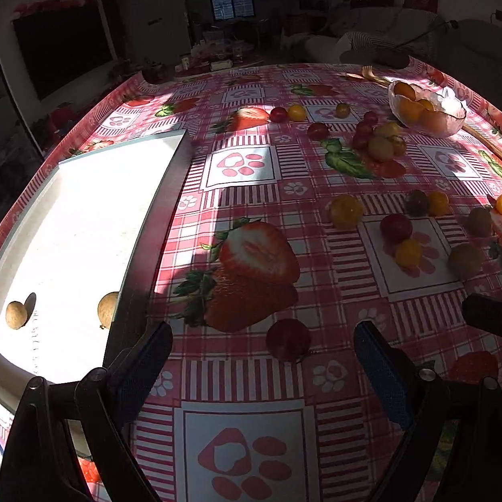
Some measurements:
Planning a pinch grasp on the dark red tomato at (288, 344): how wide is it (centimetres)? Just the number. 2.3
how far is the dark red tomato at (288, 344) from the white tray at (163, 205) in real life
Report lengths in centimetres. Just the number. 13.4
